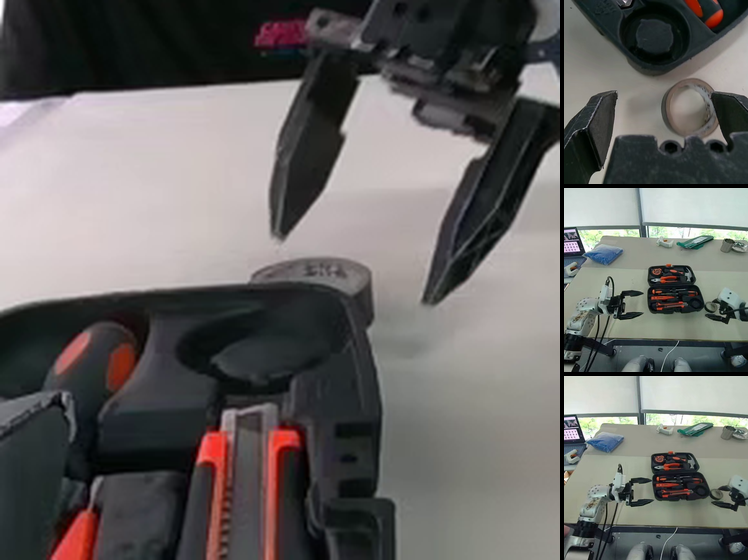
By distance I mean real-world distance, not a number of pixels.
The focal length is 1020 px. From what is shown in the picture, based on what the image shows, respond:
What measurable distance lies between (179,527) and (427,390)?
0.377 ft

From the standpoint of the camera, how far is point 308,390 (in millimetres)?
298

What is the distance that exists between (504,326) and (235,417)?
4.94 inches

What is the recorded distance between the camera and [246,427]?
0.296 m

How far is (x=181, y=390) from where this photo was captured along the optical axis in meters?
0.308

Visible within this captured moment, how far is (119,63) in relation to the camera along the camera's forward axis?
100.8cm

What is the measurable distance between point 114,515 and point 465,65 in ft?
0.621

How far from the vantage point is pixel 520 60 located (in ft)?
1.157

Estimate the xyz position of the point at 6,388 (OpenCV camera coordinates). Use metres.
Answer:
(-0.093, 0.037, 0.350)

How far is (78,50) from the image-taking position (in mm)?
1009

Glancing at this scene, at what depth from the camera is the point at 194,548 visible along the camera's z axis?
0.247m

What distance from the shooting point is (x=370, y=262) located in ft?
1.470

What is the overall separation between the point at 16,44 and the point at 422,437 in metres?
0.818

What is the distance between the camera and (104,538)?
247mm

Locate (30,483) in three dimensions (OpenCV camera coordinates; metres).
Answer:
(-0.023, 0.018, 0.092)

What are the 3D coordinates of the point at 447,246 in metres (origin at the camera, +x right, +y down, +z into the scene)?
(0.059, -0.011, 0.359)
